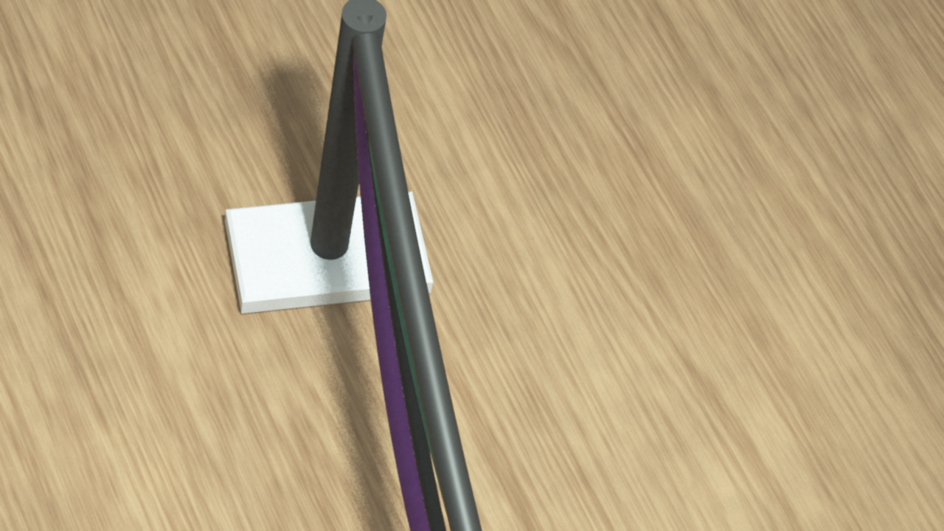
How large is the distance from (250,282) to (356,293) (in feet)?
0.180

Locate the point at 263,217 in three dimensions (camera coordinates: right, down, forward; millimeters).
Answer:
(-108, -25, 1149)

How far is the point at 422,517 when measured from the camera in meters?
0.981

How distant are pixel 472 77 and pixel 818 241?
21.2 centimetres

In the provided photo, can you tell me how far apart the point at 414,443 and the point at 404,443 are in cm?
3.8

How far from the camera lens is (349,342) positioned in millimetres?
1133

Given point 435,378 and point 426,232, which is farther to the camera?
point 426,232

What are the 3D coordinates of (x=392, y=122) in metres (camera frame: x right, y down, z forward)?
(-0.035, -0.063, 0.973)

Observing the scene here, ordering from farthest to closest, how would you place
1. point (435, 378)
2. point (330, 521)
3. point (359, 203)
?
point (359, 203) > point (330, 521) > point (435, 378)

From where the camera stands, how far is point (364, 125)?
1.007m

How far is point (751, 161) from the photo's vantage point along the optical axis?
1.231m

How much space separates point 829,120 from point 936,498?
0.238 meters

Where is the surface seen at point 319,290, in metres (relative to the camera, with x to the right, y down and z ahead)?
(-0.078, 0.013, 1.131)

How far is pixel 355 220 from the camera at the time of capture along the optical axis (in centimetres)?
115.6

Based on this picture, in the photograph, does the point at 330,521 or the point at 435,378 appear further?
the point at 330,521

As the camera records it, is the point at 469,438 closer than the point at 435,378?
No

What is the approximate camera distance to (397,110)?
47.90 inches

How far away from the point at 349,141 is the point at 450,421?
0.195 meters

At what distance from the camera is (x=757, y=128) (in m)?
1.244

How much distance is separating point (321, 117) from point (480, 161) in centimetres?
9.0

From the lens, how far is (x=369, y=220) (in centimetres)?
101.5

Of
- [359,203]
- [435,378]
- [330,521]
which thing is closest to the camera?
[435,378]

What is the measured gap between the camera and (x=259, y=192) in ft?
3.856
